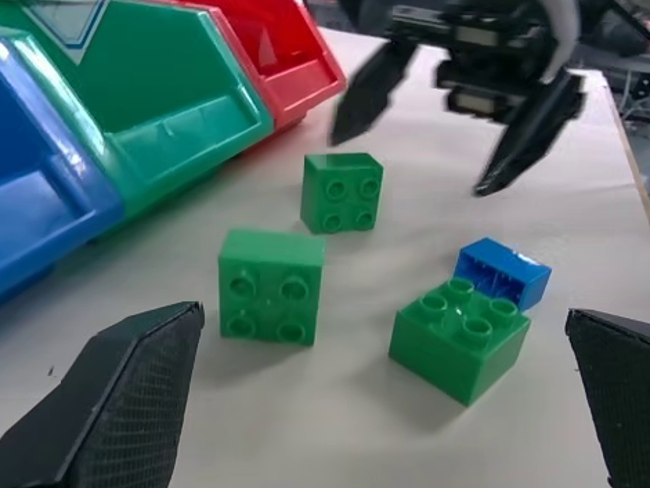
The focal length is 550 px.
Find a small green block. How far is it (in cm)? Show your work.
Pixel: (340, 183)
Edge pixels: (303, 193), (379, 193)
Apparent size = 379 - 303 = 76 px
True size ≈ 3.5 cm
Distance = focal length × true size / apparent size = 550 × 3.5 / 76 = 25.3 cm
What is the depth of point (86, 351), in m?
0.07
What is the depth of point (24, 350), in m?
0.17
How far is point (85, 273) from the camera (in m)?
0.21
